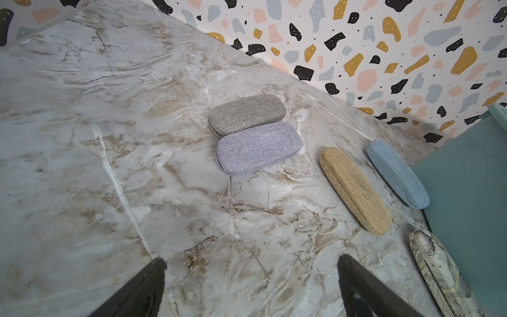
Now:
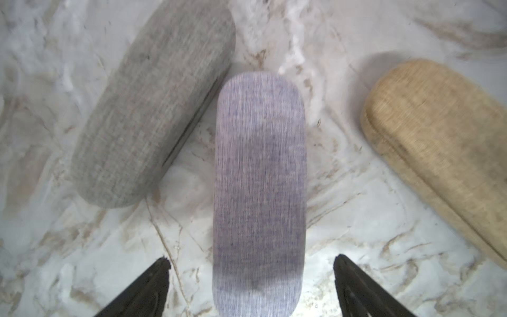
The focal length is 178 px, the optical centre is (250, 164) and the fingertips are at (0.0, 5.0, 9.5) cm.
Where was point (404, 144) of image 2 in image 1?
[333, 166]
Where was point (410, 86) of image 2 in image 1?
[335, 151]
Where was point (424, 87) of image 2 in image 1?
[338, 153]
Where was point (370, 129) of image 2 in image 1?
[322, 160]
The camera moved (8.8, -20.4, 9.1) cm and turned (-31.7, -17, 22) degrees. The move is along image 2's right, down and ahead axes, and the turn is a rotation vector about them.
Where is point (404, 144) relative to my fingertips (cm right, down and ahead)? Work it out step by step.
Match in image 1: (333, 166)
Lens distortion: small
Corrected for the turn = (333, 166) rotated by (31.7, 17, -22) degrees = (413, -23)
Parallax in y = -23 - 144 = -167 px
Pixels from centre = -23 - 164 = -187 px
Depth = (focal length * move down - pixels from centre * move ahead) / parallax = (178 * (-20.4) - (-187) * 9.1) / (-167) = (-3631.2 - (-1701.7)) / (-167) = -1929.5 / (-167) = 11.6 cm
Right of the camera = (x - centre x) * depth / focal length = (404 - 250) * 11.6 / 178 = 10.0 cm
Down from the camera = (y - centre y) * depth / focal length = (144 - 164) * 11.6 / 178 = -1.3 cm
Offset = (right, down, depth) - fingertips = (10.0, -1.3, 11.6) - (0.0, 5.0, 9.5) = (10.0, -6.3, 2.1) cm
Between the fingers? no
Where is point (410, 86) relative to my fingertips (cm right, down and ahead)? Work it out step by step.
Match in image 1: (335, 151)
Lens distortion: small
Corrected for the turn = (335, 151) rotated by (31.7, 17, -22) degrees = (416, -57)
Parallax in y = -57 - 86 = -143 px
Pixels from centre = -57 - 164 = -221 px
Depth = (focal length * move down - pixels from centre * move ahead) / parallax = (178 * (-20.4) - (-221) * 9.1) / (-143) = (-3631.2 - (-2011.1)) / (-143) = -1620.1 / (-143) = 11.3 cm
Right of the camera ≈ 10.2 cm
Down from the camera ≈ -4.7 cm
Offset = (right, down, depth) - fingertips = (10.2, -4.7, 11.3) - (0.0, 5.0, 9.5) = (10.2, -9.7, 1.8) cm
Between the fingers? no
